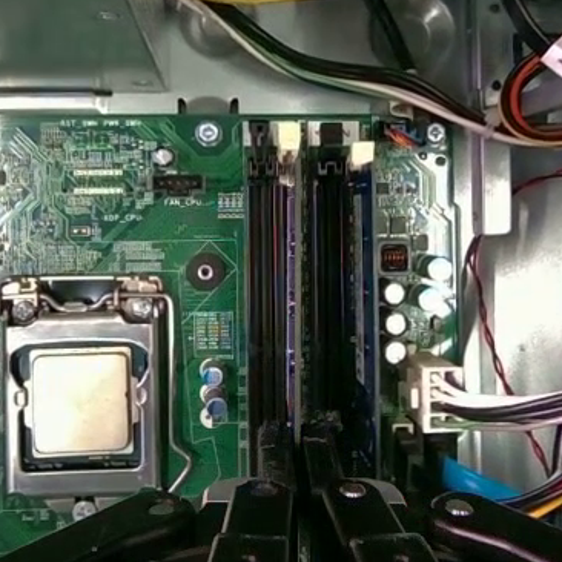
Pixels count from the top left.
Pulling the silver square processor socket at (82, 384) to centre it in the picture: is the trailing edge its right or left side?
Left

Which side border of the image, left or right, has more space between it and the motherboard at (43, 317)?
Right

